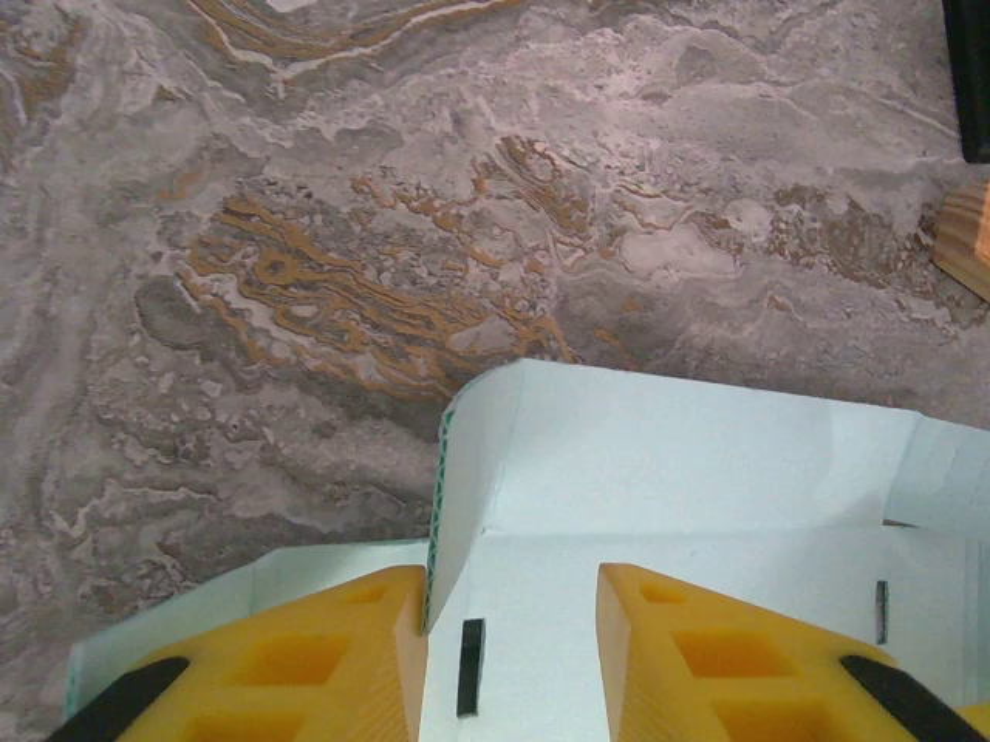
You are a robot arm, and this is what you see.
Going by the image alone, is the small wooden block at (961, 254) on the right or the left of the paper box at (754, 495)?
Right
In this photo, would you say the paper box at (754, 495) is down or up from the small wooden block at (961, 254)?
Down
